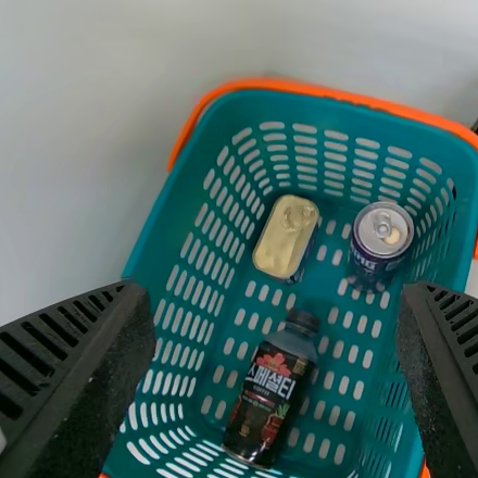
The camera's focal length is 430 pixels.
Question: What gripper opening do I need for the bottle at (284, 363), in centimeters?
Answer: That'd be about 6.2 centimeters.

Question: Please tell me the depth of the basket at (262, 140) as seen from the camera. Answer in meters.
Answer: Roughly 0.468 meters from the viewpoint.

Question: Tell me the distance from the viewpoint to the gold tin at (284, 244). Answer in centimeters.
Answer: That's 50.1 centimeters.

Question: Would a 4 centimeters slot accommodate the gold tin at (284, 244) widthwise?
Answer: nope

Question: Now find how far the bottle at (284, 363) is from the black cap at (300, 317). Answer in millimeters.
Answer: Best guess: 54 millimeters.

